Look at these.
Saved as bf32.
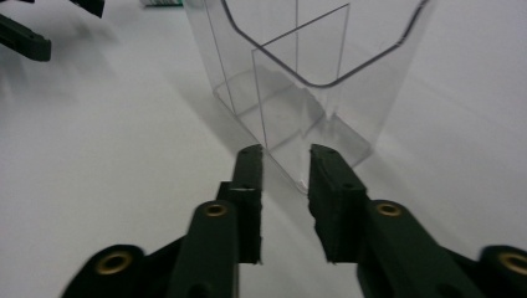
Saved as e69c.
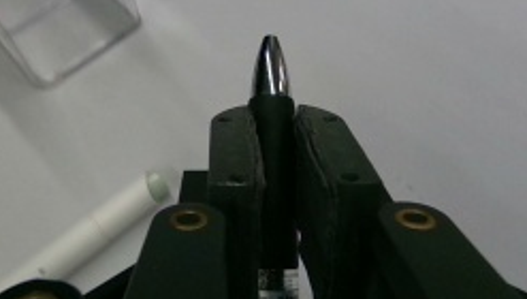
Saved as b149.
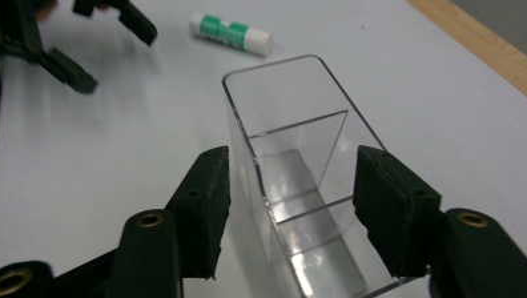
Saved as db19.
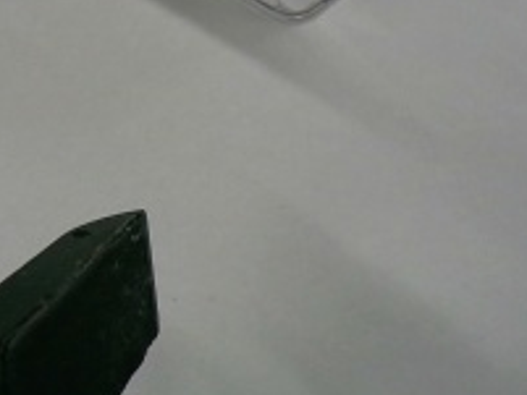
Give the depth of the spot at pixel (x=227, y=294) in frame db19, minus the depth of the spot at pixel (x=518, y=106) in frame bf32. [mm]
-54mm.
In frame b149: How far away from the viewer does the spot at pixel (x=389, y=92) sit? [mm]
297mm.
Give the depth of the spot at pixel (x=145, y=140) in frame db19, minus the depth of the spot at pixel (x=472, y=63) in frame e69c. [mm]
-40mm.
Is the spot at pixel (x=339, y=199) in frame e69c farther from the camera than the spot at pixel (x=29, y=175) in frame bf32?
No.
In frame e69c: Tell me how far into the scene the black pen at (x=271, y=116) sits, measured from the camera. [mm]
99mm.
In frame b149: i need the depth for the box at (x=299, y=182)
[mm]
238mm.
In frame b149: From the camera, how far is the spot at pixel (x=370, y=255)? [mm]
206mm.
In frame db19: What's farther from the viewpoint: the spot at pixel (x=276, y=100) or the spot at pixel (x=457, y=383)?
The spot at pixel (x=276, y=100).
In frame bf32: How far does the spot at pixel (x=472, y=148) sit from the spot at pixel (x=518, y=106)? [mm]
55mm.
